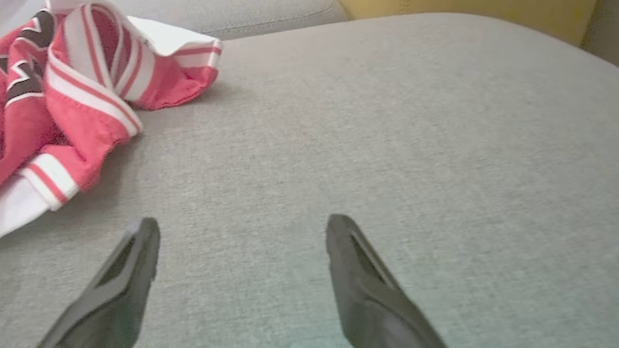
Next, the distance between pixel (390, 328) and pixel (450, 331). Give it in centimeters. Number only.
8.9
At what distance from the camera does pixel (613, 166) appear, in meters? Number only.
0.227
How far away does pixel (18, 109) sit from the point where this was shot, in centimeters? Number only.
19.4
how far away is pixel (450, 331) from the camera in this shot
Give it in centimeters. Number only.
15.3
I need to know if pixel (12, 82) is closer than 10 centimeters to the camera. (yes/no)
no
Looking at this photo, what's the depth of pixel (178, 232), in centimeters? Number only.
18.1
